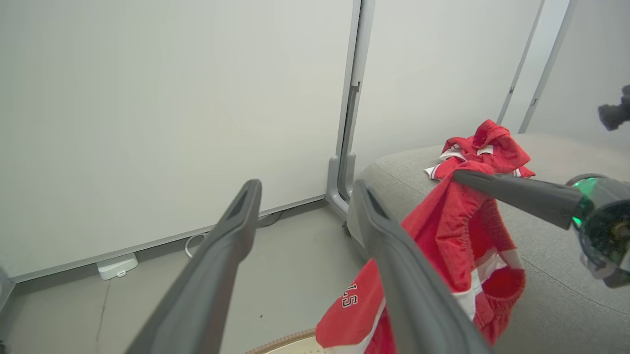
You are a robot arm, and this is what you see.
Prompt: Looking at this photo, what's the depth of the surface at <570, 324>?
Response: 28.2 cm.

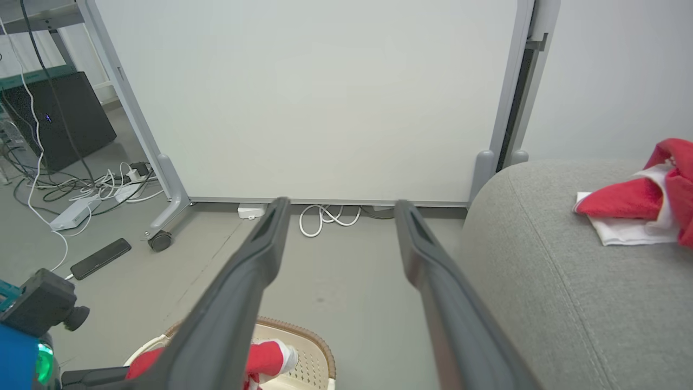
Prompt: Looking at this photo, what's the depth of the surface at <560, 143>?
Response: 61.7 cm.

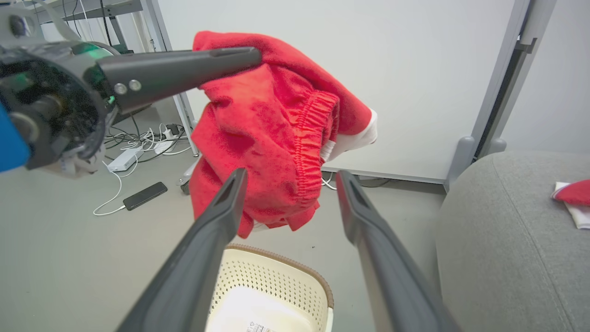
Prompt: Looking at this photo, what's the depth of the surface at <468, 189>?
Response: 39.3 cm.

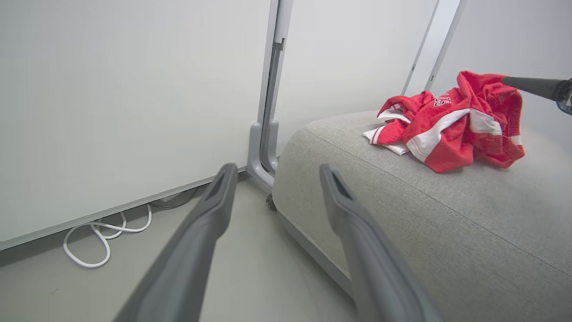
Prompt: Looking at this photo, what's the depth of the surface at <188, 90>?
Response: 52.0 cm.

